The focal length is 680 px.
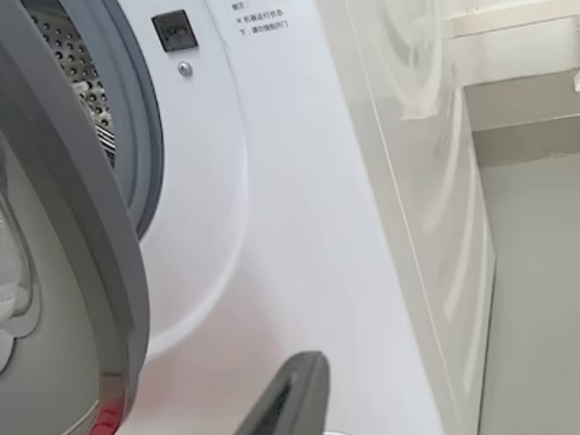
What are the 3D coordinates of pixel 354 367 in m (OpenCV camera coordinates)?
(0.050, 0.116, 0.515)

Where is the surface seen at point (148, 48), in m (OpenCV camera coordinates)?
(-0.085, -0.104, 0.453)

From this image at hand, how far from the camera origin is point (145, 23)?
1.464 ft

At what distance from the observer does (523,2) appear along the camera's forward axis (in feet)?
3.71

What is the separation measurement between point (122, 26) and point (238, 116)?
87mm

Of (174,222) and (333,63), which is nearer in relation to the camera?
(333,63)

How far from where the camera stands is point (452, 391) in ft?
1.88

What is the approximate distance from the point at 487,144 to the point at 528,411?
24.00 inches

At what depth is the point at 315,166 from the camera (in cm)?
43.8

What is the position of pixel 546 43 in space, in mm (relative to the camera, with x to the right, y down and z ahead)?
(478, -330, 1215)

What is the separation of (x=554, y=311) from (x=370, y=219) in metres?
0.45

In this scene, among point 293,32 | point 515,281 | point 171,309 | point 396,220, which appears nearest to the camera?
point 293,32

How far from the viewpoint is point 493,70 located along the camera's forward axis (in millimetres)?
1277

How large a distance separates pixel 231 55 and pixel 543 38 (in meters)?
0.97

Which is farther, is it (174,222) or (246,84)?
(174,222)

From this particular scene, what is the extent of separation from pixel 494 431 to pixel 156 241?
382 mm

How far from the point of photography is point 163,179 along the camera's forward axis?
19.91 inches

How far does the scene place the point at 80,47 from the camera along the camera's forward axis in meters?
0.48

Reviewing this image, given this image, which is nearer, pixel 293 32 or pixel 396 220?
pixel 293 32

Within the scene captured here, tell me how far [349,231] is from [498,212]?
636mm

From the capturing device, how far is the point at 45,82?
0.32 meters

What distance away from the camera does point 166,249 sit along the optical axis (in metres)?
0.54

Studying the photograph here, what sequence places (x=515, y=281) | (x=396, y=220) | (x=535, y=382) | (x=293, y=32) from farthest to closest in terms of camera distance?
(x=515, y=281) > (x=535, y=382) > (x=396, y=220) > (x=293, y=32)
